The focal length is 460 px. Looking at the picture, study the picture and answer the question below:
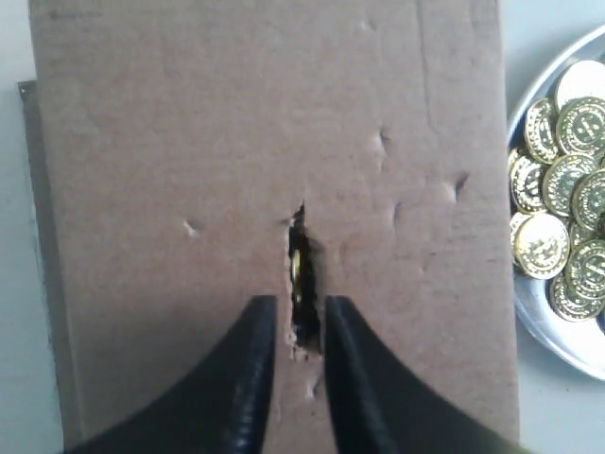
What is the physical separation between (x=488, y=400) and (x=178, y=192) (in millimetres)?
114

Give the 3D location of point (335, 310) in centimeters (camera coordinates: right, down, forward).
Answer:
(0.8, 2.4, 10.5)

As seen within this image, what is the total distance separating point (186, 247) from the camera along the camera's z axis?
134 millimetres

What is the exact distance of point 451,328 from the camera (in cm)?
14.3

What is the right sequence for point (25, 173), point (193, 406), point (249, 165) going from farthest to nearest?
point (25, 173) > point (249, 165) > point (193, 406)

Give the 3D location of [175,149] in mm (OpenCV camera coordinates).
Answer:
(-35, -16, 131)

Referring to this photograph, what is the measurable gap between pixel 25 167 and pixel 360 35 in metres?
0.180

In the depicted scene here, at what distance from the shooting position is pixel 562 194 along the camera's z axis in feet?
0.816

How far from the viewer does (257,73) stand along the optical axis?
132mm

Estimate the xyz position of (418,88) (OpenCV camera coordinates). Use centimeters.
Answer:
(3.4, -3.4, 13.7)

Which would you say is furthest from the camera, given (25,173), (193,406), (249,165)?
(25,173)

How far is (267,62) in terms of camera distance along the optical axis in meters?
0.132

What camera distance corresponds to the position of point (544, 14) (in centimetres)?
24.8

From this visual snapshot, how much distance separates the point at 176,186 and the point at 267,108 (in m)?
0.034

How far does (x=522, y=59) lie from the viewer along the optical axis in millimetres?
249

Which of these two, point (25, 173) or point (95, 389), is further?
point (25, 173)

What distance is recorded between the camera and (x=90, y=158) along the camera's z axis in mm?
129

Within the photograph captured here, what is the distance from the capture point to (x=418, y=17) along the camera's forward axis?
135 millimetres

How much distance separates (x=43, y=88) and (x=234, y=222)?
63mm

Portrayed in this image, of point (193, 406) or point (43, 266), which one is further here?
point (43, 266)

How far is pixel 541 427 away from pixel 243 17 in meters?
0.271

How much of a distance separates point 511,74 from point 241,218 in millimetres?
187

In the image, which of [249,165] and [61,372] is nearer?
[249,165]
